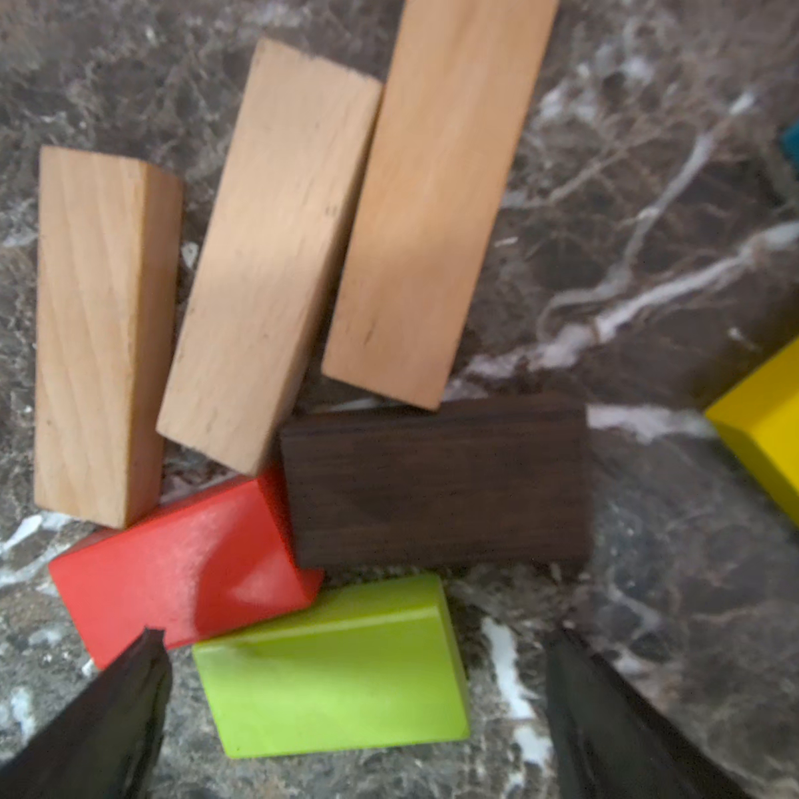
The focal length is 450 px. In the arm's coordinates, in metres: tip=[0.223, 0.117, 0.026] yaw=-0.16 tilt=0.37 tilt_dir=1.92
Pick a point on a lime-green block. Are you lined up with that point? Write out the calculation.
Lime-green block: at (334, 672)
Where the gripper would land: (359, 648)
Gap right in the image ≈ -0.005 m
Gap up in the image ≈ -0.006 m
Image right, in the arm's axes = (cos(yaw), sin(yaw)) = (cos(-0.16), sin(-0.16)) = (0.987, -0.159)
Image up, in the arm's axes = (-sin(yaw), cos(yaw)) = (0.159, 0.987)
Move = gap right × image right + gap up × image up = -0.005 × (0.987, -0.159) + (-0.006) × (0.159, 0.987) = (-0.006, -0.005) m
New position = tip + move = (0.223, 0.117) + (-0.006, -0.005) = (0.217, 0.112) m
Length of the move = √((-0.006)² + (-0.005)²) = 0.008 m
Lined up (within 0.02 m)? 0.008 < 0.02, so yes
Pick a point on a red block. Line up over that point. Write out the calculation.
Red block: at (183, 566)
Where the gripper would land: (359, 648)
Gap right in the image ≈ -0.040 m
Gap up in the image ≈ 0.014 m
Image right, in the arm's axes = (cos(yaw), sin(yaw)) = (cos(-0.16), sin(-0.16)) = (0.987, -0.159)
Image up, in the arm's axes = (-sin(yaw), cos(yaw)) = (0.159, 0.987)
Move = gap right × image right + gap up × image up = -0.040 × (0.987, -0.159) + 0.014 × (0.159, 0.987) = (-0.037, 0.020) m
New position = tip + move = (0.223, 0.117) + (-0.037, 0.020) = (0.186, 0.137) m
Length of the move = √((-0.037)² + 0.020²) = 0.042 m
Lined up before moving (within 0.02 m)? 0.042 ≥ 0.02, so no
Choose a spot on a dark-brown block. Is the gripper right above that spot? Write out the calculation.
Dark-brown block: at (440, 481)
Where the gripper would land: (359, 648)
Gap right in the image ≈ 0.016 m
Gap up in the image ≈ 0.036 m
Image right, in the arm's axes = (cos(yaw), sin(yaw)) = (cos(-0.16), sin(-0.16)) = (0.987, -0.159)
Image up, in the arm's axes = (-sin(yaw), cos(yaw)) = (0.159, 0.987)
Move = gap right × image right + gap up × image up = 0.016 × (0.987, -0.159) + 0.036 × (0.159, 0.987) = (0.022, 0.033) m
New position = tip + move = (0.223, 0.117) + (0.022, 0.033) = (0.245, 0.150) m
Length of the move = √(0.022² + 0.033²) = 0.040 m
Lined up (within 0.02 m)? 0.040 ≥ 0.02, so no
